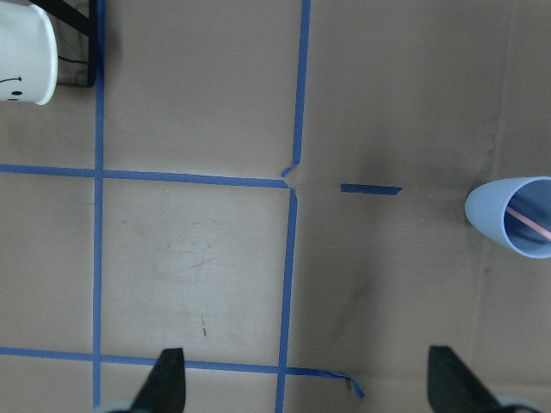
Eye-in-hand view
The pink chopstick is the target. How far do I shift sideways and vertically to align? Answer in inches. Return JSON. Count right and up as positive.

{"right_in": 10.5, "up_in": 0.5}

